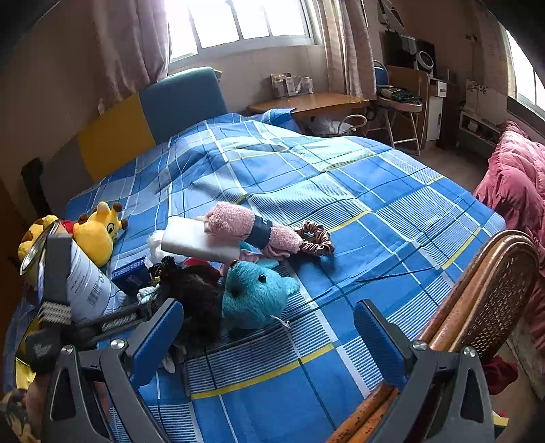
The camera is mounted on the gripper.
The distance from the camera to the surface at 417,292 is 20.4 centimetres.
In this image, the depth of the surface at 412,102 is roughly 101.1 centimetres.
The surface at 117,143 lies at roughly 71.6 centimetres from the camera.
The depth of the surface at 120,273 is 26.1 centimetres.
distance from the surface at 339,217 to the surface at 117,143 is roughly 99.1 centimetres
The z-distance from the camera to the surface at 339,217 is 32.4 centimetres.
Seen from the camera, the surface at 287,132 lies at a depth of 68.5 centimetres.
